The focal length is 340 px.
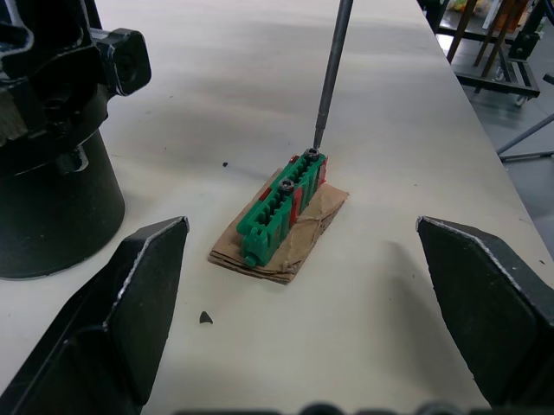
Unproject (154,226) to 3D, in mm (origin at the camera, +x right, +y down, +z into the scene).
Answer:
(-31, 6, 87)

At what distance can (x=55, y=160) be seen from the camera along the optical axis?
8.0 cm

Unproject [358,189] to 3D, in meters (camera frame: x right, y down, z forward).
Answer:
(0.032, -0.005, 0.135)

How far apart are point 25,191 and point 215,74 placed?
0.486ft

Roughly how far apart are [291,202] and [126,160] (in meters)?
0.078

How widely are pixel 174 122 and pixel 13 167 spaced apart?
0.099m

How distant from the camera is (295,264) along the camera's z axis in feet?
0.346

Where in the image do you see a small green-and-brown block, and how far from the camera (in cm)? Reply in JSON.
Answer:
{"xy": [281, 215], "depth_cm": 10.2}

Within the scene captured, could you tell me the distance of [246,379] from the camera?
8.1 centimetres

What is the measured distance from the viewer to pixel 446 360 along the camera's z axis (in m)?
0.087

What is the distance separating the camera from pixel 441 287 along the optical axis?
88 mm

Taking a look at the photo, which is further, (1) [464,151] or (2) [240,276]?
(1) [464,151]

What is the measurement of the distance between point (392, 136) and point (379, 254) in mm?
76

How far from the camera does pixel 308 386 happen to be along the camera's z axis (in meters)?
0.081

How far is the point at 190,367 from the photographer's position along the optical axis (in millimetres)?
83

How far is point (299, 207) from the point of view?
0.114 metres

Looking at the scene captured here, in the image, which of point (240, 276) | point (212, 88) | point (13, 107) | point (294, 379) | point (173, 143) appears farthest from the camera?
point (212, 88)

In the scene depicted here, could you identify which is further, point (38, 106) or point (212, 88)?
point (212, 88)
